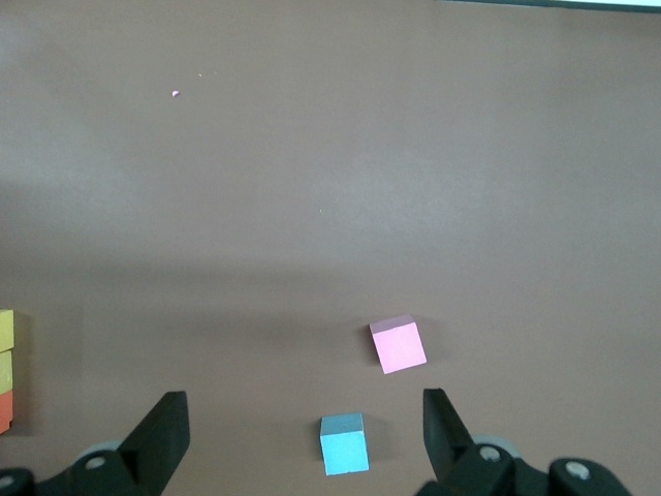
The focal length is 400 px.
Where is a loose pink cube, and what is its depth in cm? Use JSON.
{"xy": [398, 345], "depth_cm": 55.0}
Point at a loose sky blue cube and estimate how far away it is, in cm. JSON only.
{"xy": [344, 443], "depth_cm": 55.6}
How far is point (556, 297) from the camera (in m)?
0.597
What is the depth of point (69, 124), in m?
0.595
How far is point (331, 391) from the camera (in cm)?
61.1
